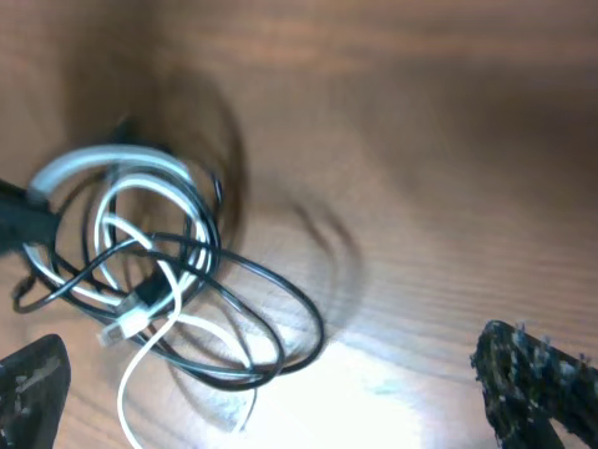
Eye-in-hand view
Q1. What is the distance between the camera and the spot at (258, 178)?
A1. 0.257m

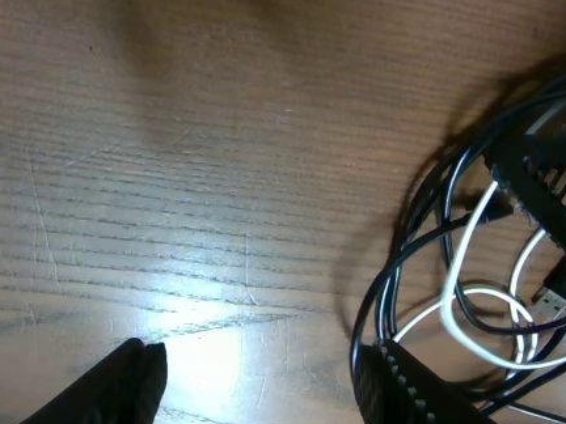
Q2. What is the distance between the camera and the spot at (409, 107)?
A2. 0.191m

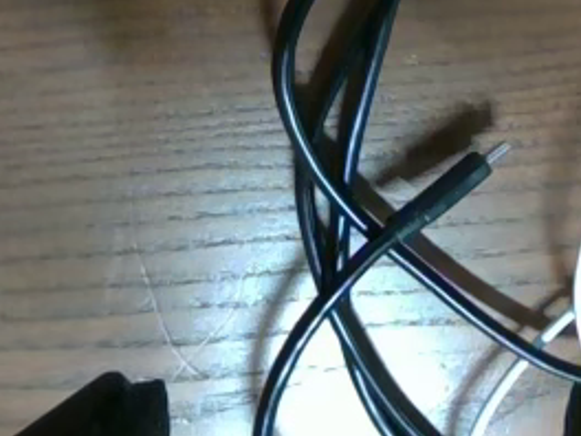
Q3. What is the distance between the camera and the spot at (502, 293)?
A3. 0.178m

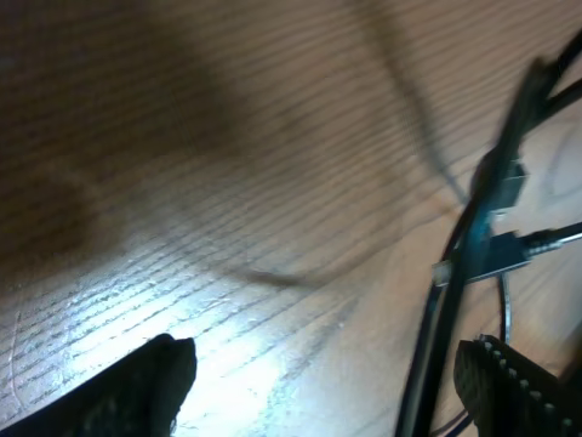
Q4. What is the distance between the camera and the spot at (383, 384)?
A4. 0.196m

